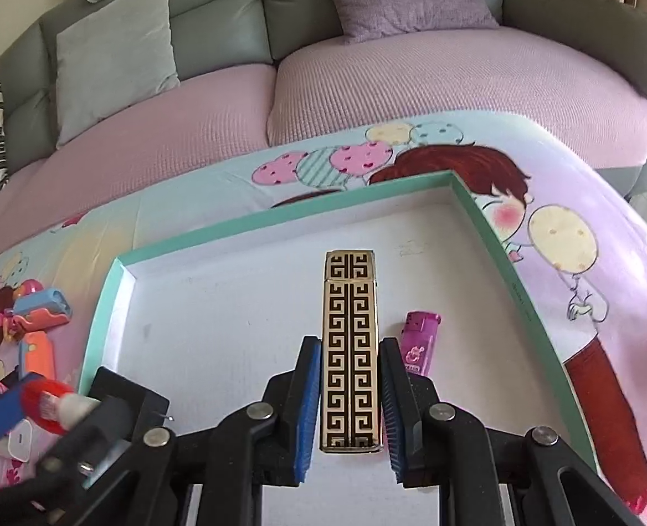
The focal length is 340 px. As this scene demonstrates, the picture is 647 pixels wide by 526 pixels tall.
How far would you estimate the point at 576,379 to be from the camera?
0.146 m

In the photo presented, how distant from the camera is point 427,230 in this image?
0.243 m

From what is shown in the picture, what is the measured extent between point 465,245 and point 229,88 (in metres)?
0.615

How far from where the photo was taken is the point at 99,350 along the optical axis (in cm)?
21.6

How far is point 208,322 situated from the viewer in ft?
0.767

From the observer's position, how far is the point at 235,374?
0.670 ft

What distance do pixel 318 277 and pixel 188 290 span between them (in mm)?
108

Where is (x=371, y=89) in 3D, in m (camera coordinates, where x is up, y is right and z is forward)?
(0.256, 0.069, 0.453)

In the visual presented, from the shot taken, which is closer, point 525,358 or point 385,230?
point 525,358

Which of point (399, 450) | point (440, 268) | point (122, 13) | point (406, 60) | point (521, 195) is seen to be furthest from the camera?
point (122, 13)

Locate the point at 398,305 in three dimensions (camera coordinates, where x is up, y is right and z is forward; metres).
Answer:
(-0.027, 0.047, 0.211)

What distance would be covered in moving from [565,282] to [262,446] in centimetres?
21.0

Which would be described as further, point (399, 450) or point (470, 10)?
point (470, 10)

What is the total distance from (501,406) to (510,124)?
0.320 m

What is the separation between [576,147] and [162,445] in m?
0.633

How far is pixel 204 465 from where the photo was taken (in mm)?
66

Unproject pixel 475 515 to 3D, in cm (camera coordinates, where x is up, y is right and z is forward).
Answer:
(-4.5, 2.6, 4.4)

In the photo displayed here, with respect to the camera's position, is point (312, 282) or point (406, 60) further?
point (406, 60)

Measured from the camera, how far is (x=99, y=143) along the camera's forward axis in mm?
582

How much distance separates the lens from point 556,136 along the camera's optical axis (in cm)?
41.9

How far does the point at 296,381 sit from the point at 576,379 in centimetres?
16.3

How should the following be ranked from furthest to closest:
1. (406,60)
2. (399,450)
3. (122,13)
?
(122,13) → (406,60) → (399,450)

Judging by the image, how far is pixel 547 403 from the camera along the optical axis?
14.3 centimetres
